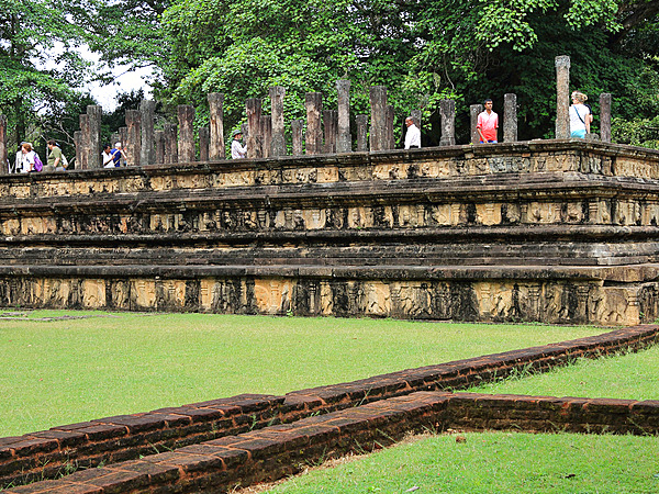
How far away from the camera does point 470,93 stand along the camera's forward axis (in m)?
23.2

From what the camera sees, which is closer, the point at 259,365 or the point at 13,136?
the point at 259,365

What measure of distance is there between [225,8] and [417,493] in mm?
21900

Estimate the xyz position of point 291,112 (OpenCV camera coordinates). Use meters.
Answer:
(-0.82, -2.96, 21.09)

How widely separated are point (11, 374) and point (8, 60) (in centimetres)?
2451

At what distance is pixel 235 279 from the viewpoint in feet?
43.0

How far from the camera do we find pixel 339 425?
4250 mm

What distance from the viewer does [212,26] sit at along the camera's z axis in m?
24.4

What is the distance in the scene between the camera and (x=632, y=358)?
6.94 meters

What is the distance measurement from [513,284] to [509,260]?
623mm

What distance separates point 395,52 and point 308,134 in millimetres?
8331

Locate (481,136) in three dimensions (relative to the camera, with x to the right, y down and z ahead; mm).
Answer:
(2220, -1608, 13725)

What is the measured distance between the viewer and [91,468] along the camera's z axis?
3686 millimetres

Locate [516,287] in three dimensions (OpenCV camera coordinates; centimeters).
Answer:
(216, 46, 1075)

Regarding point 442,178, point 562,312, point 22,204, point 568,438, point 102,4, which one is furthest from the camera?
point 102,4

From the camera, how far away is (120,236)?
51.6 ft

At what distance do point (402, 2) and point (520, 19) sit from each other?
14.3 ft

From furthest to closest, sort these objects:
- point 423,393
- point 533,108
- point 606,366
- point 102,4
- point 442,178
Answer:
point 102,4 → point 533,108 → point 442,178 → point 606,366 → point 423,393

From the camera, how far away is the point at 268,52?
21.4 metres

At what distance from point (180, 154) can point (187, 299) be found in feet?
11.2

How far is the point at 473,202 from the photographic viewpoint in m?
12.1

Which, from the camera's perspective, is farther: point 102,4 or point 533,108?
point 102,4

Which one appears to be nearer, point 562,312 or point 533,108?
point 562,312
